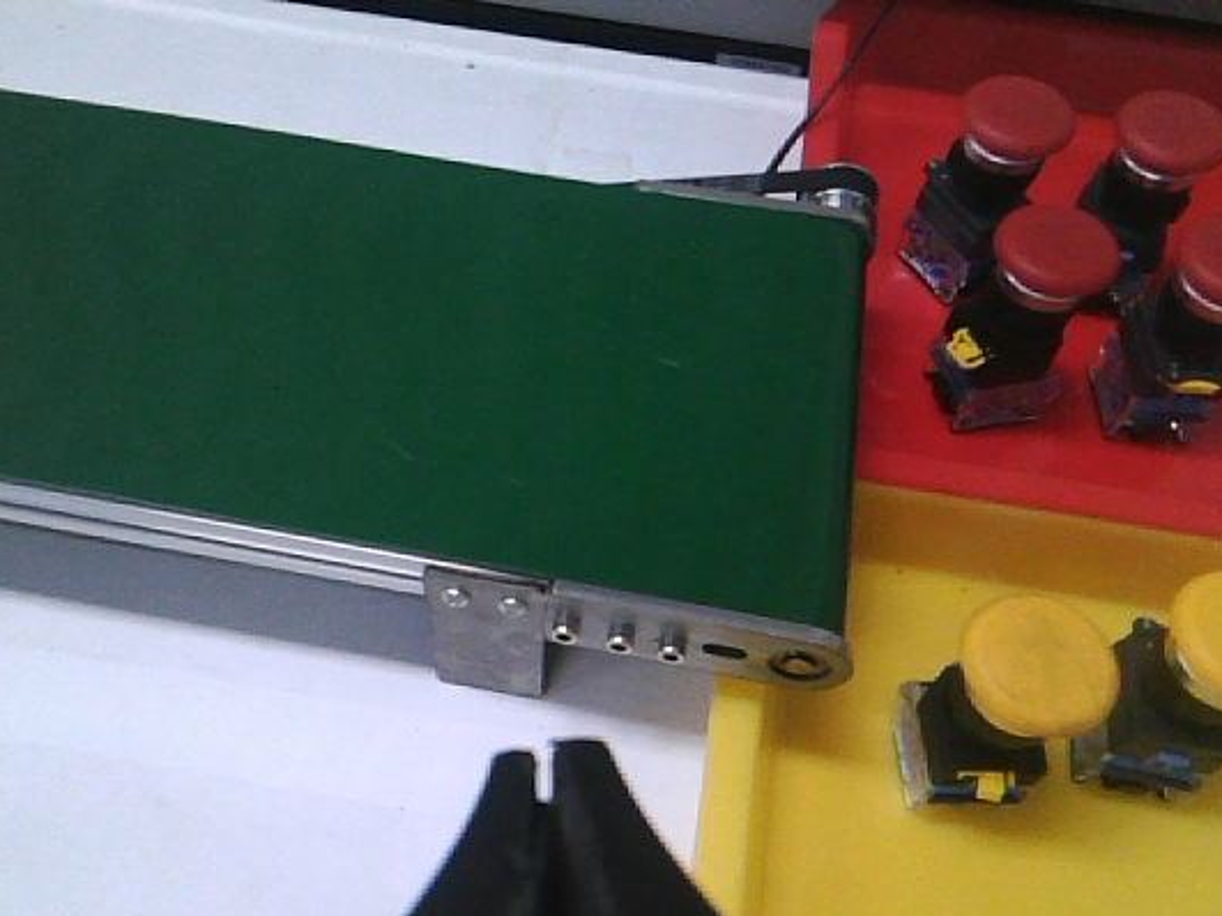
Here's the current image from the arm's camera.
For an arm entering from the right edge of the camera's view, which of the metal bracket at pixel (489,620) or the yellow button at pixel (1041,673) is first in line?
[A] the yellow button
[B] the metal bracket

A

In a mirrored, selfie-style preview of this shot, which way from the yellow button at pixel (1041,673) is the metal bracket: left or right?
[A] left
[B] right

B

